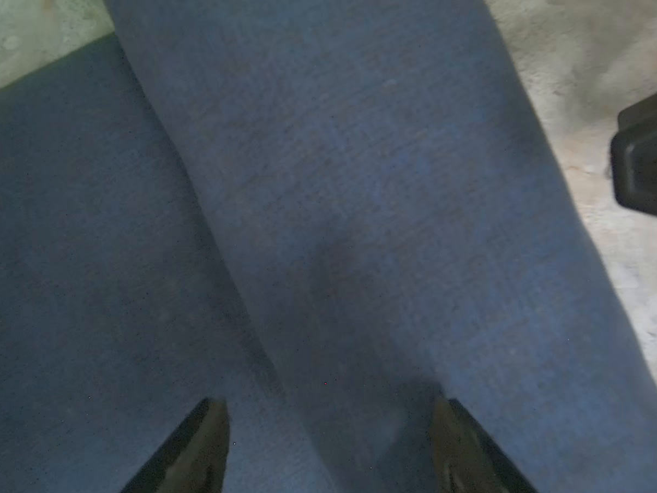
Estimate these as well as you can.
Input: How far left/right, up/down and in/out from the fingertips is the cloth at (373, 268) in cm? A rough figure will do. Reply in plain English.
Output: 1 cm to the right, 3 cm up and 2 cm forward from the fingertips.
